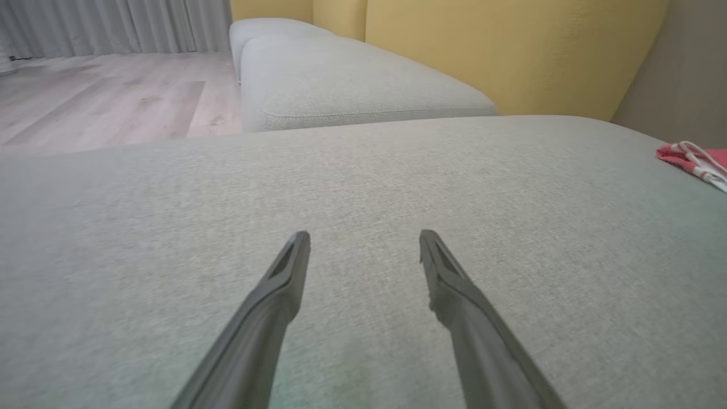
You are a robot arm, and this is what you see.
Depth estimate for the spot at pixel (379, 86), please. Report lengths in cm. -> 57.1 centimetres
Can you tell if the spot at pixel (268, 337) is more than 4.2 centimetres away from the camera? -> yes
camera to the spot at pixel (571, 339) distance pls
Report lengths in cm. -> 12.5 centimetres
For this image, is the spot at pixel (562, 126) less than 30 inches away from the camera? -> yes
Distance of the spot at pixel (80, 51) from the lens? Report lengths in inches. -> 98.1 inches
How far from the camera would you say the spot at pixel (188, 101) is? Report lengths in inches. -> 59.9 inches
